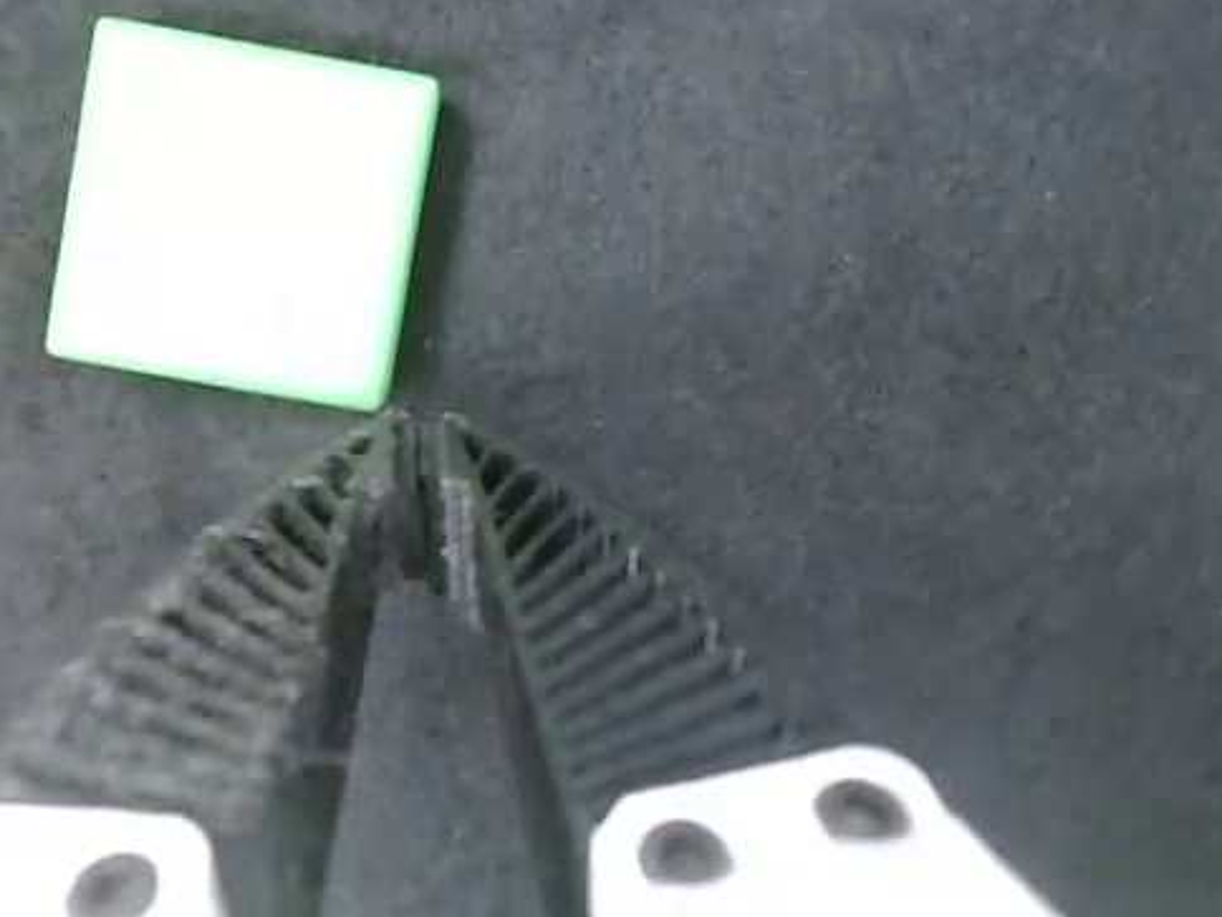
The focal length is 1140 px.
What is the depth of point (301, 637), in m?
0.09
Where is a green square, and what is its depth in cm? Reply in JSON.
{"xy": [243, 213], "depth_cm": 12.0}
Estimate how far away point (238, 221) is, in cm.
12.0
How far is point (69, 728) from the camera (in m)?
0.09
